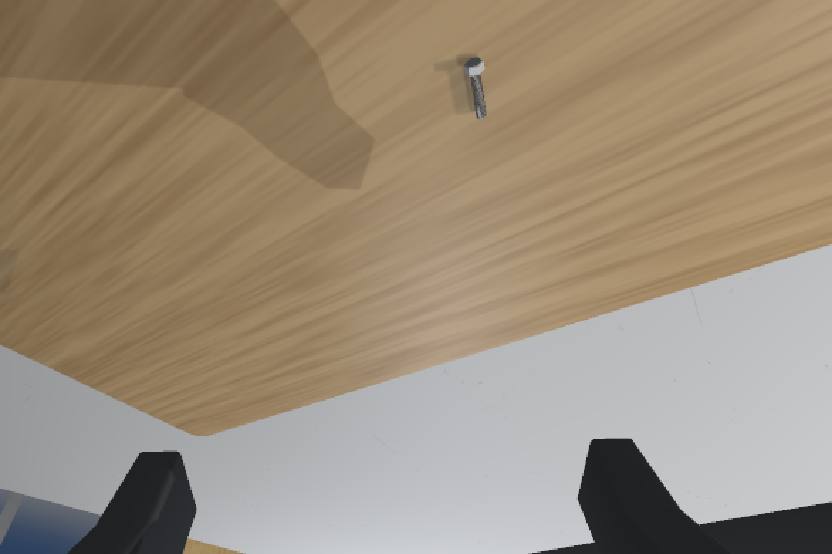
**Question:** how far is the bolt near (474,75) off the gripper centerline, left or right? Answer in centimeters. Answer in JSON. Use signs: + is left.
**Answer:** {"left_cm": -2.5}

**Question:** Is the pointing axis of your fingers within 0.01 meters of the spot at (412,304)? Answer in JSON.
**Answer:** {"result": false}

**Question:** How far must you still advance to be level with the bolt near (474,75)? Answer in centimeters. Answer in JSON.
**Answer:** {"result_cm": 7.0}

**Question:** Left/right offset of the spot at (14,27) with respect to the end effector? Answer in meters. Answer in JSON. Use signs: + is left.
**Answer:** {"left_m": 0.105}

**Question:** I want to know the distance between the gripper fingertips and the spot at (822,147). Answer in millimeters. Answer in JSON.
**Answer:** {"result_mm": 155}

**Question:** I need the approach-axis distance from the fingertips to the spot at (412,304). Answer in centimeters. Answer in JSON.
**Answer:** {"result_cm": 11.7}

